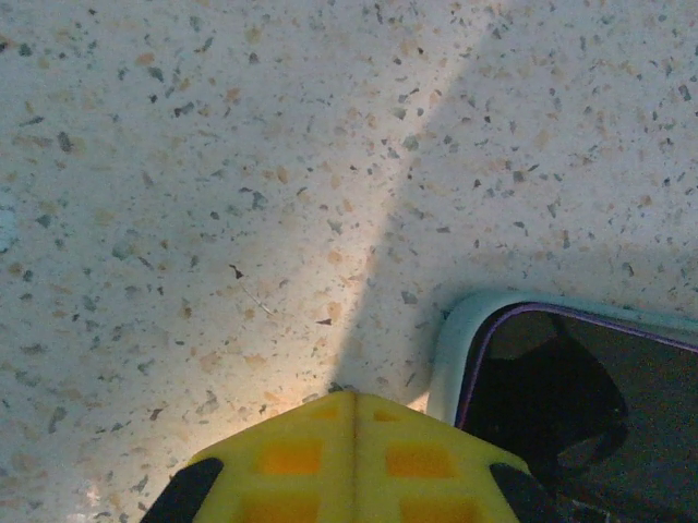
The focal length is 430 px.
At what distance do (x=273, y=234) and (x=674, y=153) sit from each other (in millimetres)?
112

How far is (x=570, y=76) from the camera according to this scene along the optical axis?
10.6 centimetres

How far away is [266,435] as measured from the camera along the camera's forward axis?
0.07 meters

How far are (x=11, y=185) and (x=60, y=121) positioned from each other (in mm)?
15

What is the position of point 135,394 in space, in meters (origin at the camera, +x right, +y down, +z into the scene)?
(-0.042, 0.026, 0.083)

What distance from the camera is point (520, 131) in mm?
103

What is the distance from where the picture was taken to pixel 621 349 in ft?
0.35

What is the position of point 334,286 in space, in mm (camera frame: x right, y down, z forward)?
(-3, 5, 92)

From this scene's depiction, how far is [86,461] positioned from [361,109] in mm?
90

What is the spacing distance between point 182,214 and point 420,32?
6.6 cm

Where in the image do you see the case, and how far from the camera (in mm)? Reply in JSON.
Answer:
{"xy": [448, 344], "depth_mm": 95}

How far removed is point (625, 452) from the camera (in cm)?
11.1

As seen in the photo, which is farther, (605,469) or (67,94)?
(605,469)

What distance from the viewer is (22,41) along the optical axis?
0.249ft

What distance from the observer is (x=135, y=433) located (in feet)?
0.27

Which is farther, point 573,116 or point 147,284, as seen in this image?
point 573,116

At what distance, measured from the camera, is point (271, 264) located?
3.49 inches

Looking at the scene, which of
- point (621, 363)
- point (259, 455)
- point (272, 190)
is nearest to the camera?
point (259, 455)
